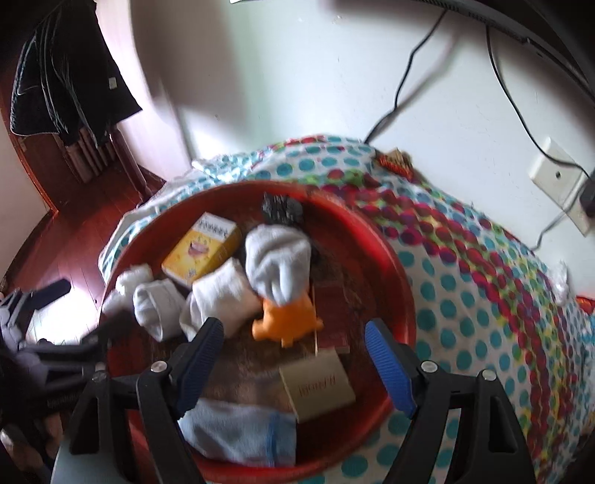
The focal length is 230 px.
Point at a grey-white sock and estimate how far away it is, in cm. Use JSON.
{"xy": [279, 257], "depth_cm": 14.3}
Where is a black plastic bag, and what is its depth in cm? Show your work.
Position in the image: (279, 210)
Edge pixels: (260, 207), (303, 214)
Size in pixels = √((303 - 260)² + (214 - 207)²) = 44 px
Real size ≈ 5.0 cm
Depth = focal length · real size / size in pixels = 230 · 5.0 / 44 = 26.1 cm
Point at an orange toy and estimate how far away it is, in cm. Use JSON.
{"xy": [286, 317], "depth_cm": 16.4}
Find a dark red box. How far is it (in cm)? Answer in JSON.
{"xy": [331, 309], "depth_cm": 19.3}
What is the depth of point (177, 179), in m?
0.598
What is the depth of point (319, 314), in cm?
19.0
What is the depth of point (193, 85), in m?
0.500
